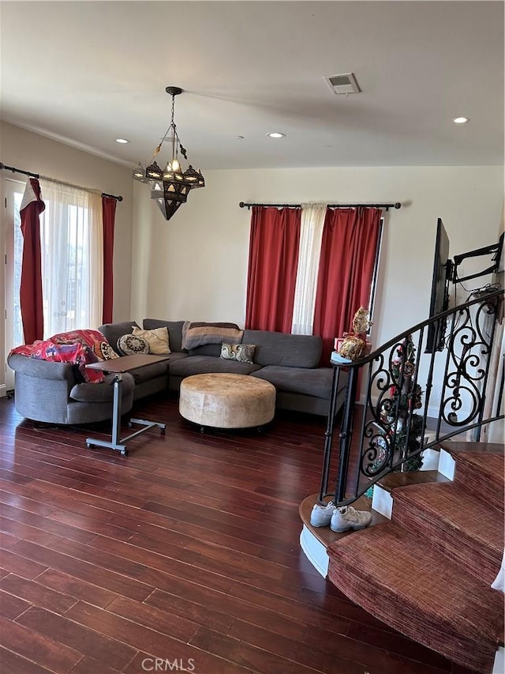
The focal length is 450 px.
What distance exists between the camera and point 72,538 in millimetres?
2584

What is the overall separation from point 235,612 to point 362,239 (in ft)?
14.8

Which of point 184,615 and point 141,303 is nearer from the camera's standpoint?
point 184,615

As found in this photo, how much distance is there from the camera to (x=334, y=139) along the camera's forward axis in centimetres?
452

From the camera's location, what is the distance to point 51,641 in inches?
74.2

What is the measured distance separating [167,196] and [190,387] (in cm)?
184

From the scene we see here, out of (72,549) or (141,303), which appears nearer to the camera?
(72,549)

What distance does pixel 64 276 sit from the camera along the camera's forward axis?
5512mm

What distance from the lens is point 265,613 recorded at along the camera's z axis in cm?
212

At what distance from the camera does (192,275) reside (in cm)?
661

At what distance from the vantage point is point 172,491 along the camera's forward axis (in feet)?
10.5

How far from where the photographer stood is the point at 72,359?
4.11 metres

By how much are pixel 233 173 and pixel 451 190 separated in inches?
111

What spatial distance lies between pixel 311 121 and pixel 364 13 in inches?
67.5

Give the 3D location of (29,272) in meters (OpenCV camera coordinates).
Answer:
(-2.47, -0.72, 4.99)

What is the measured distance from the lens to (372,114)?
12.3 feet

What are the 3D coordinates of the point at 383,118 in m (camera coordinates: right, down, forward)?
(1.11, -1.86, 3.84)

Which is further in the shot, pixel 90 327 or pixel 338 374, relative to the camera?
pixel 90 327

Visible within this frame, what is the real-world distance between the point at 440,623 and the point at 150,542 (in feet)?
5.08

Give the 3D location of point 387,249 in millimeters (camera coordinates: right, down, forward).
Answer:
(1695, -1097, 5641)

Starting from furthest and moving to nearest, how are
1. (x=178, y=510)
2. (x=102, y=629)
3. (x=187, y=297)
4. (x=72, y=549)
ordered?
(x=187, y=297) → (x=178, y=510) → (x=72, y=549) → (x=102, y=629)

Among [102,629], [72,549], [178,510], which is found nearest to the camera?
[102,629]

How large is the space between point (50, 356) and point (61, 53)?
2.43m
